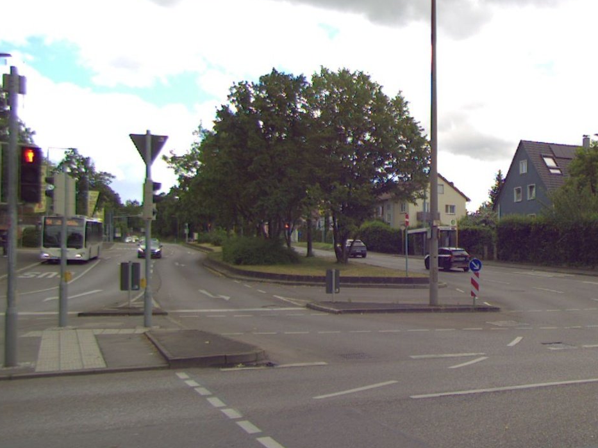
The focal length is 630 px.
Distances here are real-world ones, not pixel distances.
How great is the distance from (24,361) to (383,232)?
68.3 metres

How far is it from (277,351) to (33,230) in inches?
2407

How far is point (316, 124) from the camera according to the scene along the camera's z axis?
40.5 metres

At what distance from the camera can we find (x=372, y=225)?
7780cm

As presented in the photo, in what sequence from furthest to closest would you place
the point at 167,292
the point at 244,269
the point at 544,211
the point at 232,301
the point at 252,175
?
1. the point at 544,211
2. the point at 252,175
3. the point at 244,269
4. the point at 167,292
5. the point at 232,301

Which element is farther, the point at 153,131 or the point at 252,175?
the point at 252,175

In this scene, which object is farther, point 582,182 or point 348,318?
point 582,182

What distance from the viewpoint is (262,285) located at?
27003 millimetres

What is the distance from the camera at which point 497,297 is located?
2159 cm

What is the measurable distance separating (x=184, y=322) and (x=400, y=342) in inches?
211

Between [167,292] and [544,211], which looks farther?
[544,211]

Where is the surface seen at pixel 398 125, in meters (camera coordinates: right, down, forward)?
(5.90, -5.62, 37.02)

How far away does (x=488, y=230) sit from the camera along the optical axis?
53.9 m

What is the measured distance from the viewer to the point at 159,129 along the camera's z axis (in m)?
15.2

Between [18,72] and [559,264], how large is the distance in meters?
35.9

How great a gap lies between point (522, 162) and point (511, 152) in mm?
1813

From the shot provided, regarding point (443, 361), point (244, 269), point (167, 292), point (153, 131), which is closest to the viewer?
point (443, 361)

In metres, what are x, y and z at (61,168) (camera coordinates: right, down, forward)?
(-4.93, -1.11, 14.91)

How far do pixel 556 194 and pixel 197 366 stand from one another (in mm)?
39629

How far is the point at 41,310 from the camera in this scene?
1732 centimetres

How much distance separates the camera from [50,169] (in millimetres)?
14475

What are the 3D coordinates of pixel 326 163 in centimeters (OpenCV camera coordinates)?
(167, -333, 3684)

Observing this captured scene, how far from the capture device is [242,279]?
30245 mm
